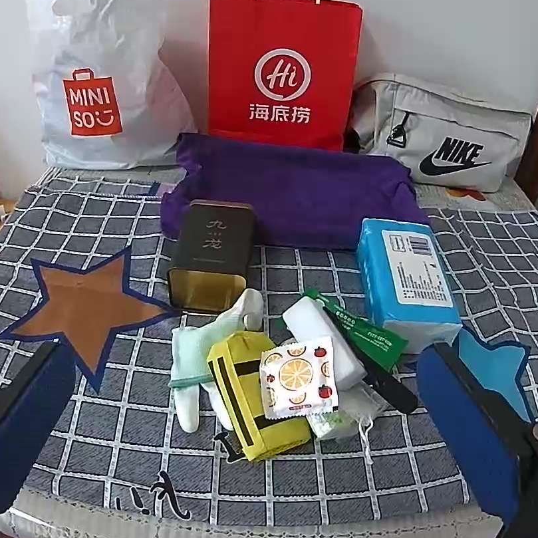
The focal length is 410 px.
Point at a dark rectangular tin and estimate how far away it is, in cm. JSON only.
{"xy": [213, 253], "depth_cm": 41.2}
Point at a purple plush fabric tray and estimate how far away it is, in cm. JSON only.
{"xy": [293, 185], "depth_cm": 63.1}
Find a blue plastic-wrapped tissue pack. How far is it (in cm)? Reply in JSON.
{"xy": [407, 278], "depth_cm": 40.4}
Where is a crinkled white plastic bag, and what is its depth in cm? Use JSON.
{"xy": [101, 73], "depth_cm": 50.6}
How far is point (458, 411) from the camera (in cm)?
8.3
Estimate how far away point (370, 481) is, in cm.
28.7
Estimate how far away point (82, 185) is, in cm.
59.4
